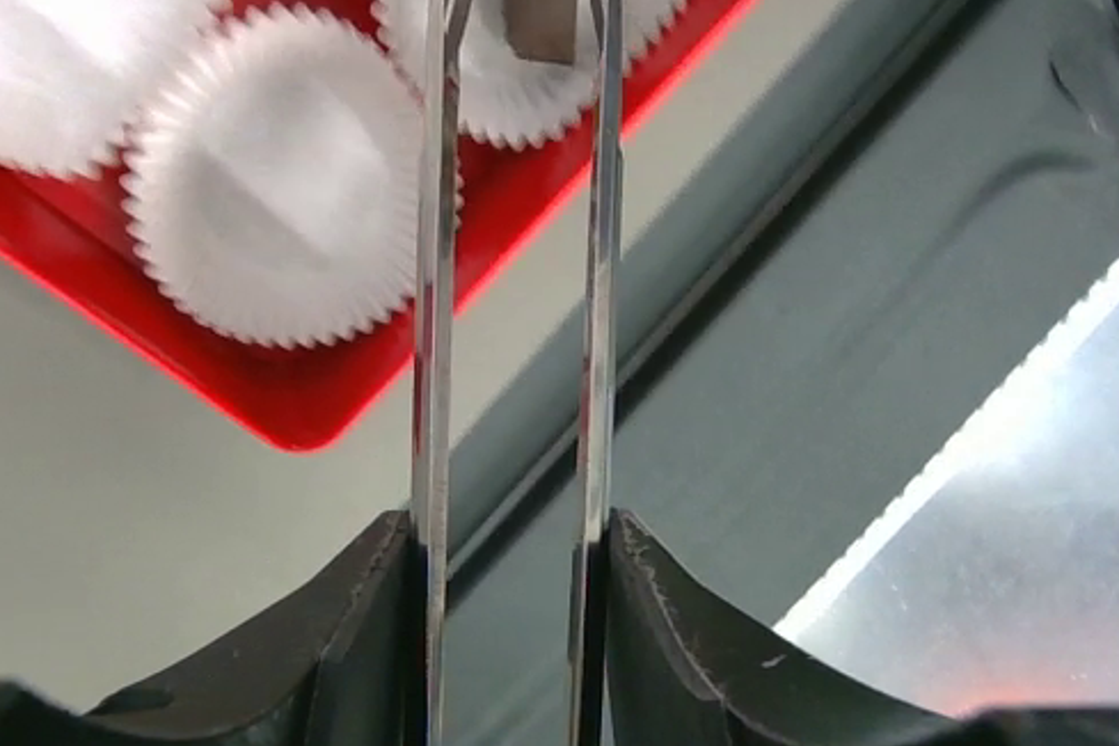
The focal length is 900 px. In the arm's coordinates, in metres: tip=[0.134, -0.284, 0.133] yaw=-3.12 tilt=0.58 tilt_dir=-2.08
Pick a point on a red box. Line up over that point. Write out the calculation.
Red box: at (60, 227)
Spot straight below the gripper: (378, 336)
Offset right in the picture ≈ -0.073 m
Offset up in the picture ≈ 0.041 m
Picture right, in the arm's axes = (cos(yaw), sin(yaw)) = (cos(-3.12), sin(-3.12)) = (-1.000, -0.022)
Picture up, in the arm's axes = (-sin(yaw), cos(yaw)) = (0.022, -1.000)
Move = offset right · picture right + offset up · picture up = -0.073 · (-1.000, -0.022) + 0.041 · (0.022, -1.000) = (0.074, -0.039) m
Goal = tip + move = (0.134, -0.284) + (0.074, -0.039) = (0.208, -0.323) m
Length of the move = √(0.074² + (-0.039)²) = 0.084 m
Lined up before moving (within 0.02 m)? 0.084 ≥ 0.02, so no
